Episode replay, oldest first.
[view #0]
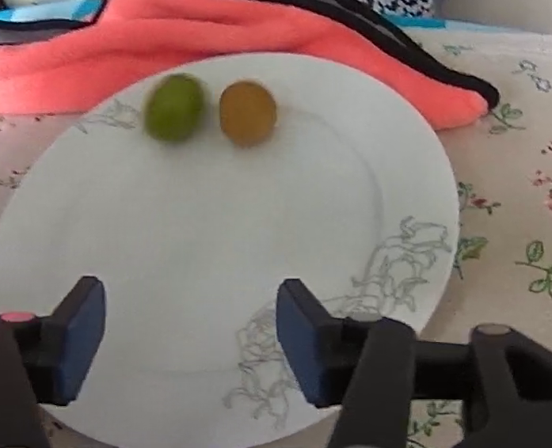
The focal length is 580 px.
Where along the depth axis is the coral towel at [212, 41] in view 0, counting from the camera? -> 12.1 in
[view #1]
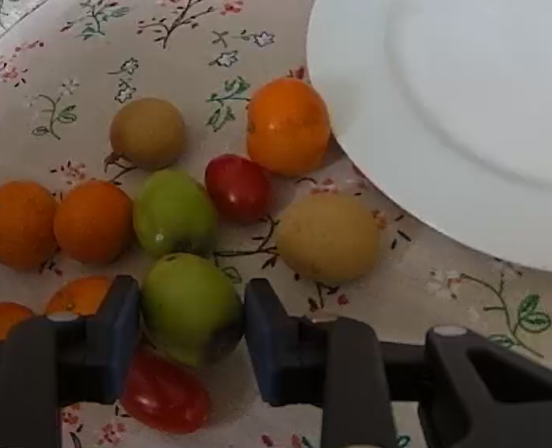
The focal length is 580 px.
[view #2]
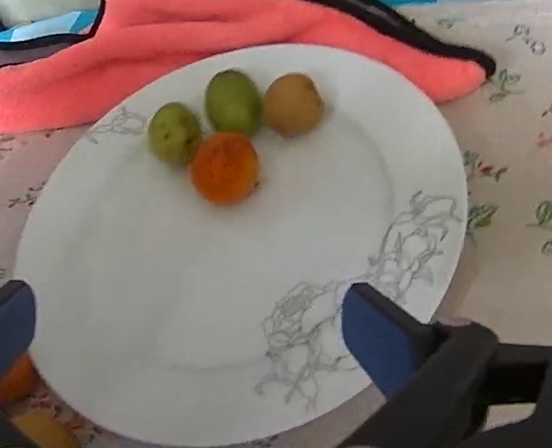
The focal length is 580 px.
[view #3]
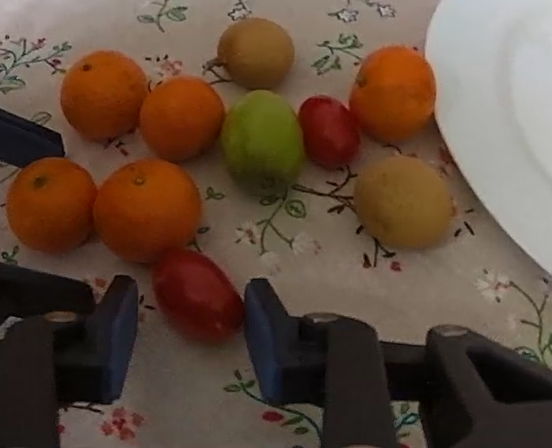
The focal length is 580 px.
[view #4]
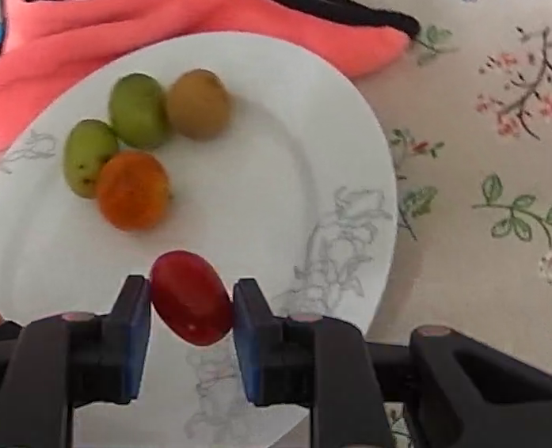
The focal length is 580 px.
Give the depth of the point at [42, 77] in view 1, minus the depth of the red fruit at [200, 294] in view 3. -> 4.2 in
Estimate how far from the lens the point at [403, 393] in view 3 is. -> 3.9 in
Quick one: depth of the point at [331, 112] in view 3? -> 7.7 in
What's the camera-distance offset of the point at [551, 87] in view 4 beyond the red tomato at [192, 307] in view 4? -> 2.6 in
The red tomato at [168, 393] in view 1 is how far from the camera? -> 6.4 in
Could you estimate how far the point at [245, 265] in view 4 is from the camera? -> 8.4 in
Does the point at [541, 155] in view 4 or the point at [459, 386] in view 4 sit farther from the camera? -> The point at [541, 155] in view 4
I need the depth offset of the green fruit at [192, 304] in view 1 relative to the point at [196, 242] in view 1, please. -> -1.9 in
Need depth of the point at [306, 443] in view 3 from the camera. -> 6.0 in
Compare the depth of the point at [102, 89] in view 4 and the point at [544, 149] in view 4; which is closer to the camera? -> The point at [544, 149] in view 4
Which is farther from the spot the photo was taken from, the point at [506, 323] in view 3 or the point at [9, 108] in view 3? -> The point at [9, 108] in view 3
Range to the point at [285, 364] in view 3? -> 4.1 in
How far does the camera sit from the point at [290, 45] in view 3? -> 8.4 in
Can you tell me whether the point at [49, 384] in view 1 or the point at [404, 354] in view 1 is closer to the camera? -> The point at [49, 384] in view 1
